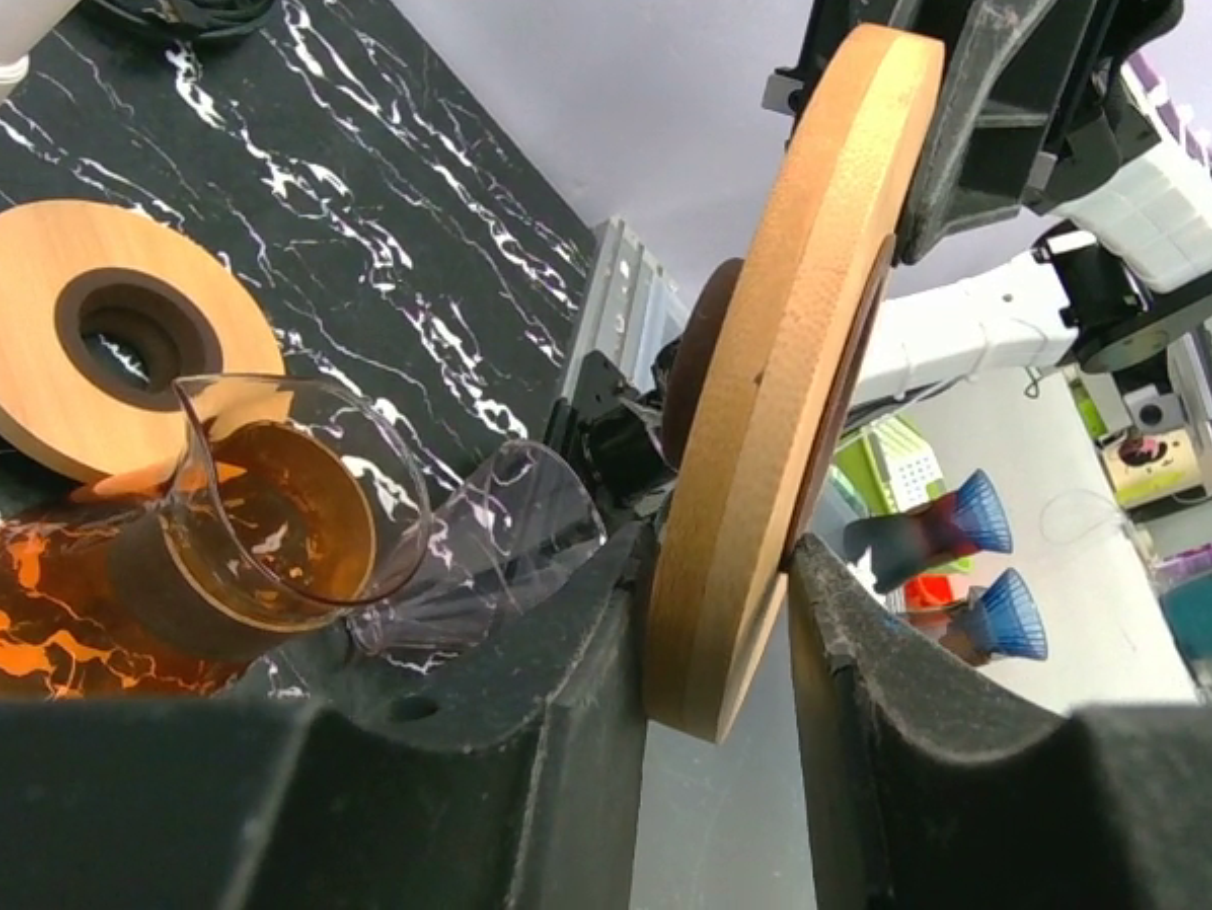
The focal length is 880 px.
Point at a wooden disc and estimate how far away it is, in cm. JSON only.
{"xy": [815, 260], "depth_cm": 10.0}
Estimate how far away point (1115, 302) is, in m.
0.541
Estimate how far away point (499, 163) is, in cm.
68.0
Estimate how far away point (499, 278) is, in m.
0.612
